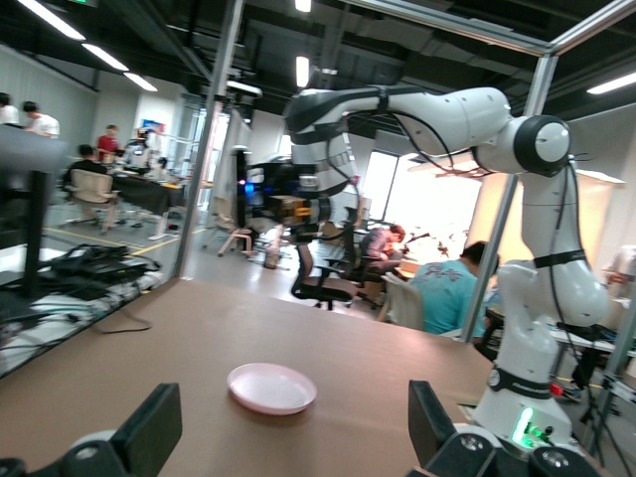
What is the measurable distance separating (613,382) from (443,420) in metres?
1.930

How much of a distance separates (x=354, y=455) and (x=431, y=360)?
0.654 metres

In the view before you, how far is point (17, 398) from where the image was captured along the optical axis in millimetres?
609

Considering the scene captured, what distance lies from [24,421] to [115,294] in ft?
1.915

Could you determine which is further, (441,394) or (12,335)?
(441,394)

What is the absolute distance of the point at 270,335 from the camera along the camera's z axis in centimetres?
113.0

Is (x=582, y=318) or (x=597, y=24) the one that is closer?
(x=582, y=318)

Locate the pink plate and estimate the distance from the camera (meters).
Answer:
(271, 388), 0.808 meters

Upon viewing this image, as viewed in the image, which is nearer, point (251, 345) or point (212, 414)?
point (212, 414)

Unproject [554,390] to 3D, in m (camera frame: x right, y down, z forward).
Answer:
(0.515, 0.325, 0.843)

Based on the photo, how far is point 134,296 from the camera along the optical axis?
1180 millimetres

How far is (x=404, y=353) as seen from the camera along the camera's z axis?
125.3 centimetres

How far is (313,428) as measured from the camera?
721 millimetres

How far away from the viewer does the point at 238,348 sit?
99.0cm

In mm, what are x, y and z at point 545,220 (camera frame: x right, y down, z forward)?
(443, -45, 756)

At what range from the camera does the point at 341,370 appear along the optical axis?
3.304 ft

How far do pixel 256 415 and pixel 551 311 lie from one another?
0.621 meters

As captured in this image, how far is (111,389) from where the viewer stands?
693mm
